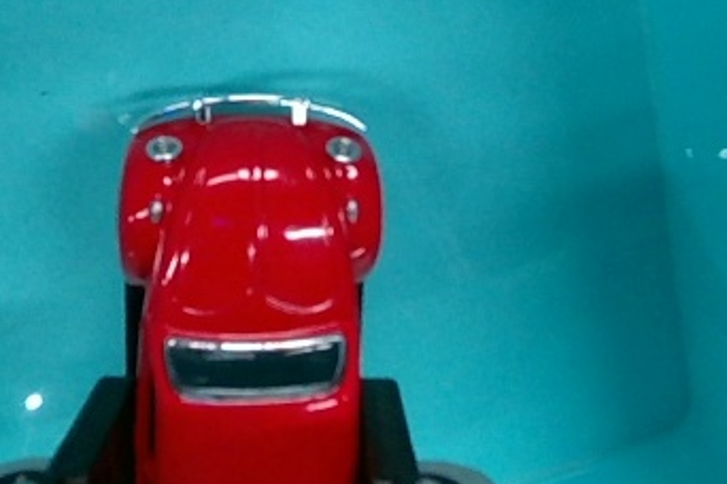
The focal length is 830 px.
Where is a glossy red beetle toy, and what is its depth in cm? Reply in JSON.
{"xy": [249, 192], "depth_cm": 14.2}
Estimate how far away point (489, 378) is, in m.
0.215
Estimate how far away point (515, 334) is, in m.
0.210
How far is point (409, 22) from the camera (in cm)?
17.0
